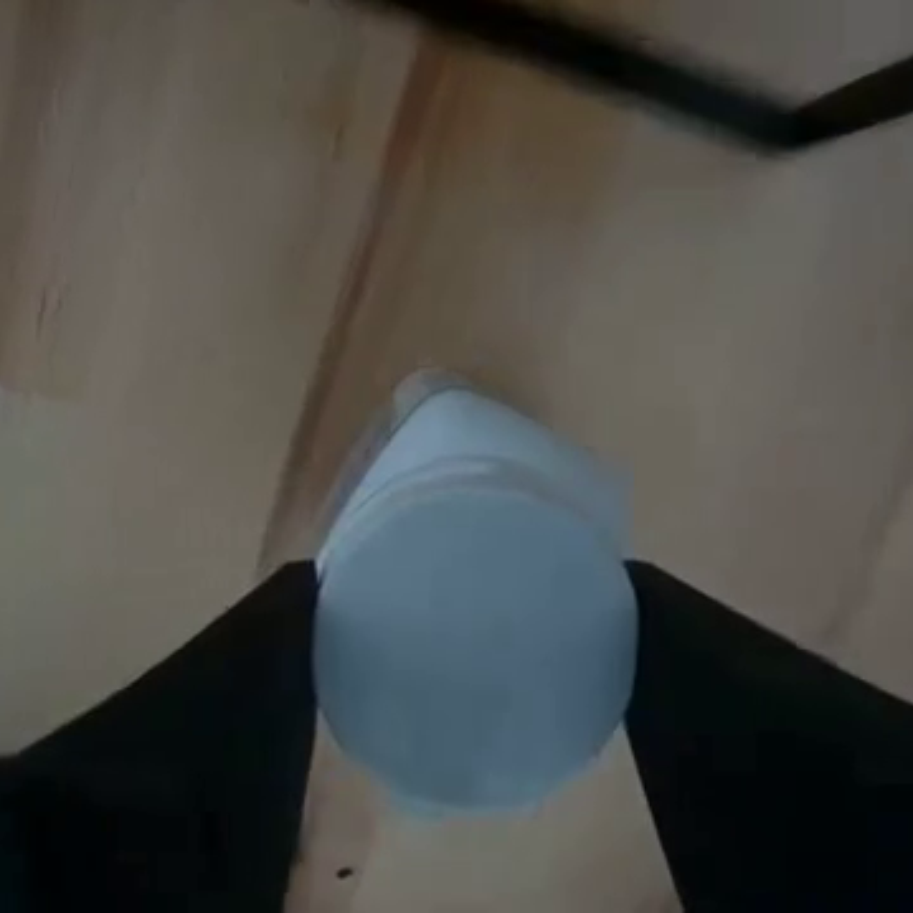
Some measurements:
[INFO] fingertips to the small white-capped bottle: 0.6in.
